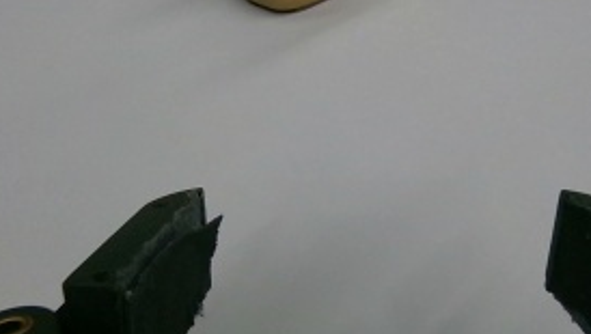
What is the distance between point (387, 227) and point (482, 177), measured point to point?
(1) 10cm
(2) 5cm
2
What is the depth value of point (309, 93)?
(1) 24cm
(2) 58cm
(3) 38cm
1
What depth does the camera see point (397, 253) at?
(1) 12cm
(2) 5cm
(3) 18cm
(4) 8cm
3
